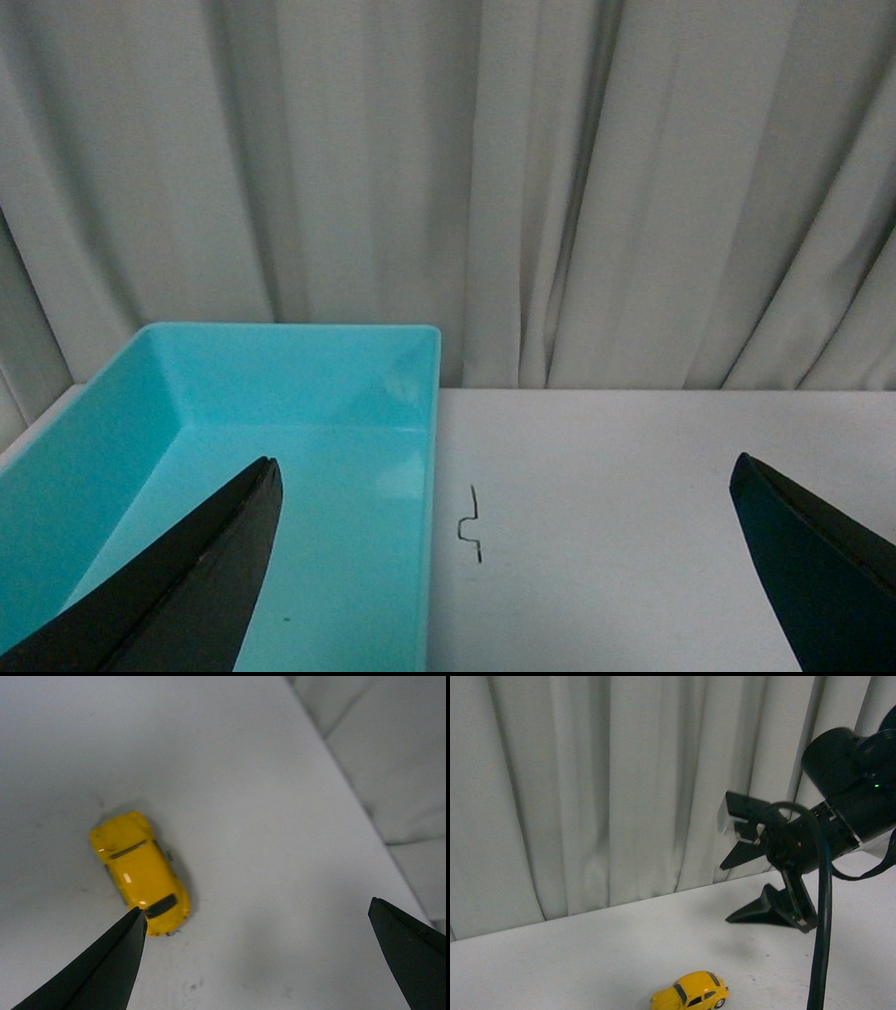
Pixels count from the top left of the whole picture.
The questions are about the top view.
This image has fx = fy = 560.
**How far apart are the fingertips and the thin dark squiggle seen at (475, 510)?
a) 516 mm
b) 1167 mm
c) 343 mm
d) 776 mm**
c

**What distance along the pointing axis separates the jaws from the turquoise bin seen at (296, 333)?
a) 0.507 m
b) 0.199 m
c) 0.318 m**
c

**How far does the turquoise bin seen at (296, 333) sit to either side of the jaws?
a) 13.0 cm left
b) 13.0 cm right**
a

